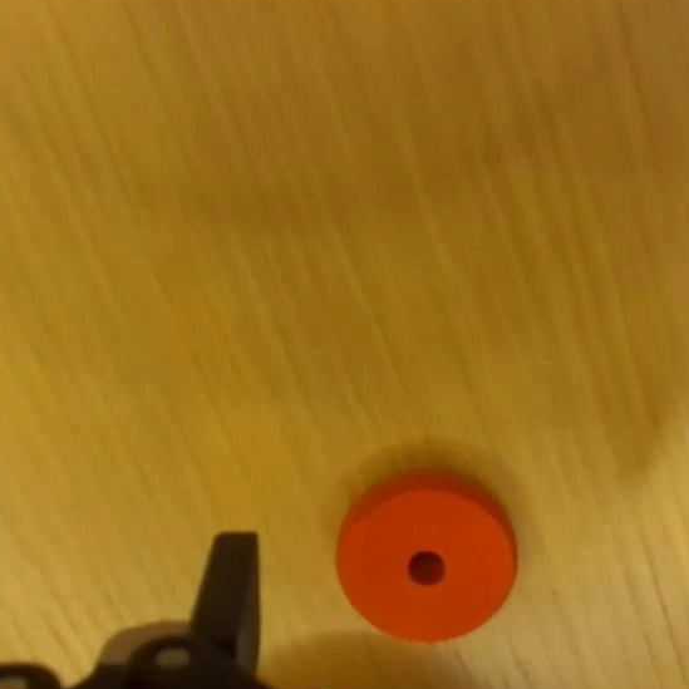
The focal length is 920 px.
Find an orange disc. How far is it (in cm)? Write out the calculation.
Position in the image: (428, 539)
Edges: (336, 557), (516, 557)
Size in pixels = 516 − 336 = 180 px
Physical size ≈ 3.6 cm
Depth = focal length × physical size ÷ size in pixels = 920 × 3.6 ÷ 180 = 18.4 cm
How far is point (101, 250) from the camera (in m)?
0.180
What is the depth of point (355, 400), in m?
0.187
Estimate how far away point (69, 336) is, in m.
0.186
